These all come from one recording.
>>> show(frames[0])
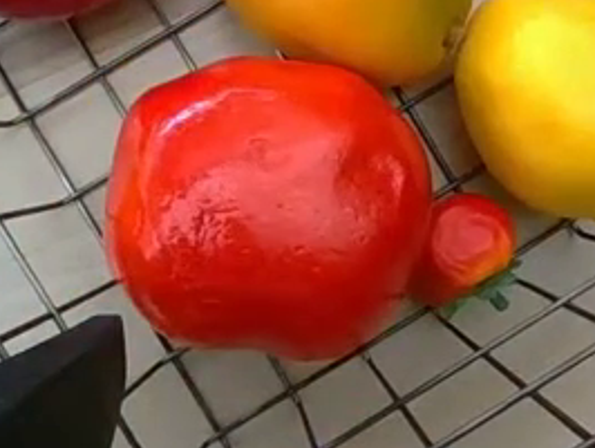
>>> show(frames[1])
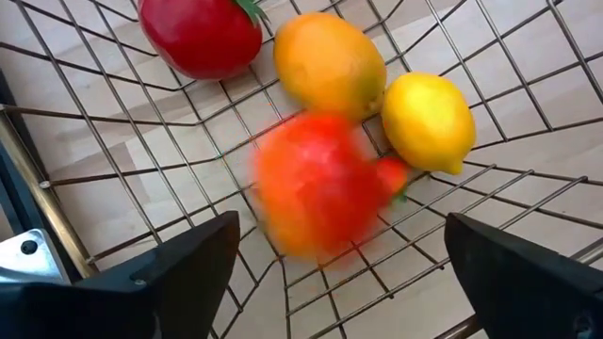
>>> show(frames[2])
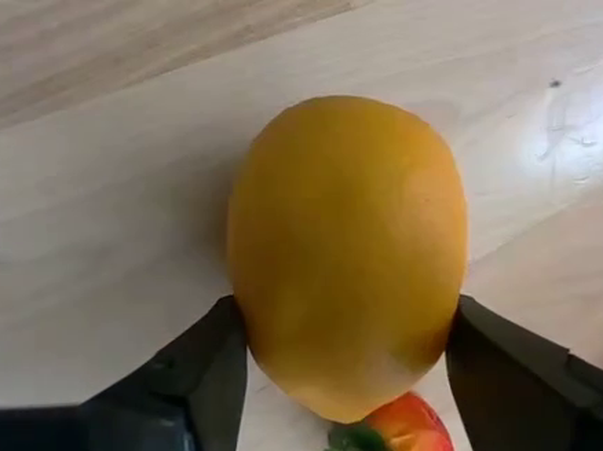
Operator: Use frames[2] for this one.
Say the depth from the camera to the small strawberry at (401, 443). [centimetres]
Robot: 12.3 centimetres
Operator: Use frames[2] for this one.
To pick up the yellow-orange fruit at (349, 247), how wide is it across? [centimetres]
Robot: 5.0 centimetres
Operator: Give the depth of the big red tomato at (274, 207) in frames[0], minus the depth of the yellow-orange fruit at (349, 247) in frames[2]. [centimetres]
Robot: 7.8 centimetres
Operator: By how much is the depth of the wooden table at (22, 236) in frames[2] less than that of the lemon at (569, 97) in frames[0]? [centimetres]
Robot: 5.9 centimetres
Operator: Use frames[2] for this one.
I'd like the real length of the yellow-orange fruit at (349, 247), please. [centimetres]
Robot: 7.1 centimetres
